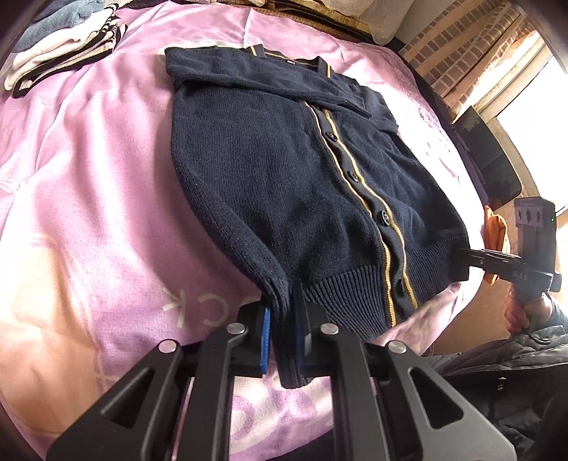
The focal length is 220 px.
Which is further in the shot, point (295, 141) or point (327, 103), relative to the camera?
point (327, 103)

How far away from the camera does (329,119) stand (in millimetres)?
245

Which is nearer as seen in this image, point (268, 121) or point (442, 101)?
point (268, 121)

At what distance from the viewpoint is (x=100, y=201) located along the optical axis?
0.111 meters

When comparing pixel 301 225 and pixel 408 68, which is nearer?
pixel 301 225

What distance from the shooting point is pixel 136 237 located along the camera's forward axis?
0.116 meters

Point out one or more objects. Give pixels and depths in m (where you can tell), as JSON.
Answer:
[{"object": "pink bedspread", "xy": [88, 198]}, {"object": "navy cardigan", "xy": [284, 184], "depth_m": 0.174}]

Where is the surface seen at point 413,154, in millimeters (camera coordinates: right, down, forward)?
(213, -126, 288)

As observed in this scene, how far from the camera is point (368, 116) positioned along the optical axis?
0.277 metres

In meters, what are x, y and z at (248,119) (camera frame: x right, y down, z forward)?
(-0.031, -0.109, 0.187)

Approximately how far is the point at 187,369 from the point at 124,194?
124 millimetres

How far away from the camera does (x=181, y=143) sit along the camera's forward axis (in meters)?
0.147

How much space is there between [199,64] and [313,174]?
20.1 centimetres

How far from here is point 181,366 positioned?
0.061 meters

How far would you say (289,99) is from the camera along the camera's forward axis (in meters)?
0.226

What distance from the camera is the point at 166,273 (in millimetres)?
117

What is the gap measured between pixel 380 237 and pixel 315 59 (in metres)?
0.375

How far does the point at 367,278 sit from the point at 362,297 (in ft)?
0.050
